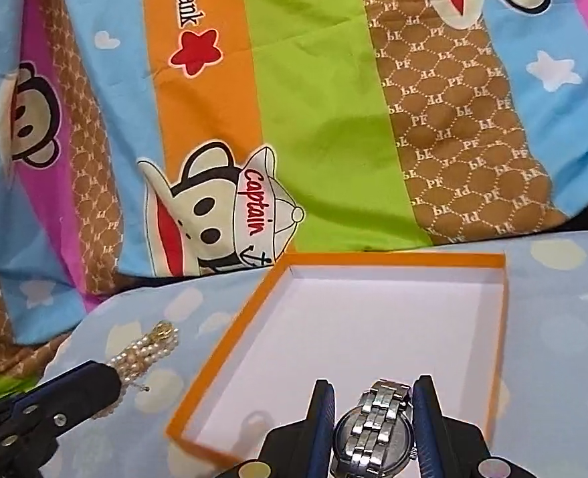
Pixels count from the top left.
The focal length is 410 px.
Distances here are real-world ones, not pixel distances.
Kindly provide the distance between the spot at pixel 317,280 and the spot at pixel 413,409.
29.3 cm.
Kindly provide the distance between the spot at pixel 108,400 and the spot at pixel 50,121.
62.9 cm.
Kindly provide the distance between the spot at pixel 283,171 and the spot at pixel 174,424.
30.4 cm.
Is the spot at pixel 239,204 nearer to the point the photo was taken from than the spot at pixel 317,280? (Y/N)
N.
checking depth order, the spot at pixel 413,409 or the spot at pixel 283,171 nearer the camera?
The spot at pixel 413,409.
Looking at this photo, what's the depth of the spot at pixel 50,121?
61.2 cm.
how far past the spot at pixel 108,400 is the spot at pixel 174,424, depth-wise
9.8 cm.
